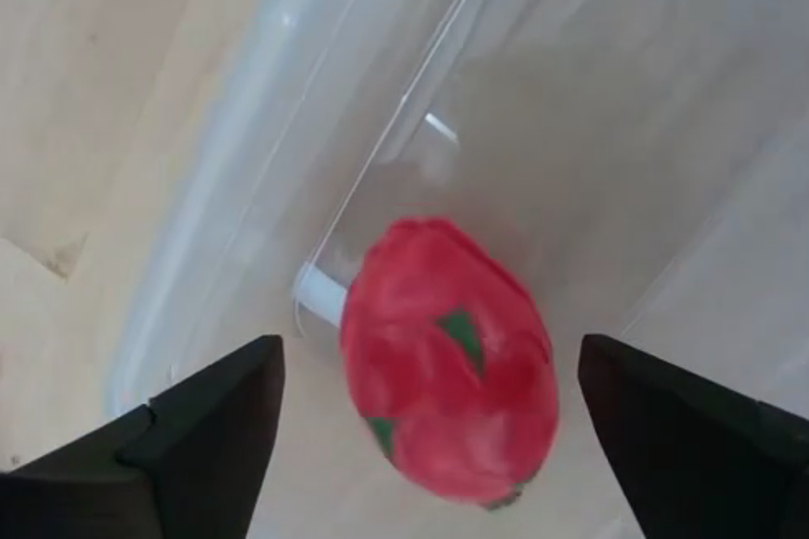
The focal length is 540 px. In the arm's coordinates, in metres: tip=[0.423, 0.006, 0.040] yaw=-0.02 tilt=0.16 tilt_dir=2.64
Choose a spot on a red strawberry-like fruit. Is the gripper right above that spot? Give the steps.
Red strawberry-like fruit: at (450, 365)
Spot straight below the gripper: (437, 363)
Error right in the picture ≈ 0.003 m
Error up in the picture ≈ 0.002 m
Picture right, in the arm's axes = (cos(yaw), sin(yaw)) = (cos(-0.02), sin(-0.02)) = (1.000, -0.020)
Picture up, in the arm's axes = (-sin(yaw), cos(yaw)) = (0.020, 1.000)
Move = error right × picture right + error up × picture up = 0.003 × (1.000, -0.020) + 0.002 × (0.020, 1.000) = (0.003, 0.002) m
Goal = tip + move = (0.423, 0.006) + (0.003, 0.002) = (0.426, 0.008) m
Length of the move = √(0.003² + 0.002²) = 0.004 m
Lined up (within 0.02 m)? 0.004 < 0.02, so yes
